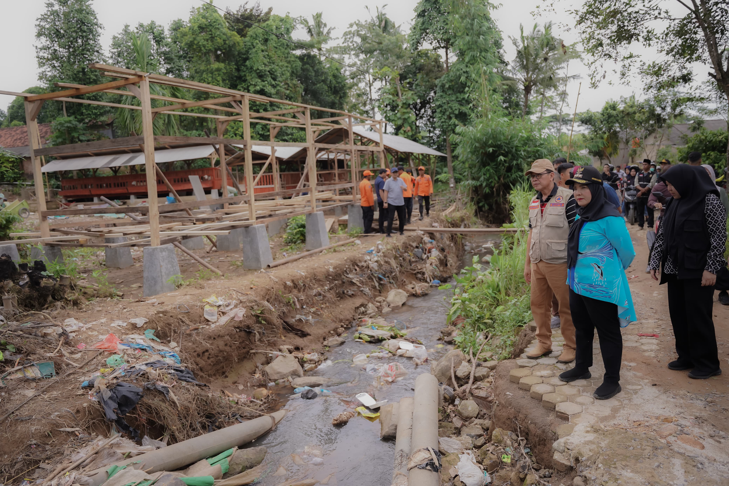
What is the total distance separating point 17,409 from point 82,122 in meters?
23.7

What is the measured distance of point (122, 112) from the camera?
2114cm

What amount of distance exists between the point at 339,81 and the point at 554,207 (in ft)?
83.6

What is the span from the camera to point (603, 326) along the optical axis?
3.47 meters

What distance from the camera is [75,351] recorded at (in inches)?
187

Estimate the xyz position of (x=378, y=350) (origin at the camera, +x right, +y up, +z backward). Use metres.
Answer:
(0.20, -1.60, -6.93)

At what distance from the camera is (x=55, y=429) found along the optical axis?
376cm

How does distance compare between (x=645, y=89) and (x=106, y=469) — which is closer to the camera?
(x=106, y=469)

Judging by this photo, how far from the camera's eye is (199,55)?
22.1m

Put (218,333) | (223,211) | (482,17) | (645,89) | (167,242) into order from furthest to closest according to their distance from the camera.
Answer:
(482,17), (645,89), (223,211), (167,242), (218,333)

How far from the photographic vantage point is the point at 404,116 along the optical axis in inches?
990

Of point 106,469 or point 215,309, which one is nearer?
point 106,469

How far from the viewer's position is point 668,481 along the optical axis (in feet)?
8.70

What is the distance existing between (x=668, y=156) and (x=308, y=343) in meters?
24.0

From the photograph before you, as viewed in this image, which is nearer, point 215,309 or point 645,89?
point 215,309

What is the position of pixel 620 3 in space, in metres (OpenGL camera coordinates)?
(5.67, 5.31, -10.30)

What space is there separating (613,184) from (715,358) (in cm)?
743

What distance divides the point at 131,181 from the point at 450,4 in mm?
16492

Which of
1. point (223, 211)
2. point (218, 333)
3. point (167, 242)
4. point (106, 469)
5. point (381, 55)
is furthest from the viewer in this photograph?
point (381, 55)

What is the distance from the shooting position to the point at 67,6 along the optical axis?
74.8ft

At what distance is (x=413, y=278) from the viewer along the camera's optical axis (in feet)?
35.6

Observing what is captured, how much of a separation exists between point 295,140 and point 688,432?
2297 centimetres

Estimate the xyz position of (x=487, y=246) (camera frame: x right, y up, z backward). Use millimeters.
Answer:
(3653, -115, -13844)
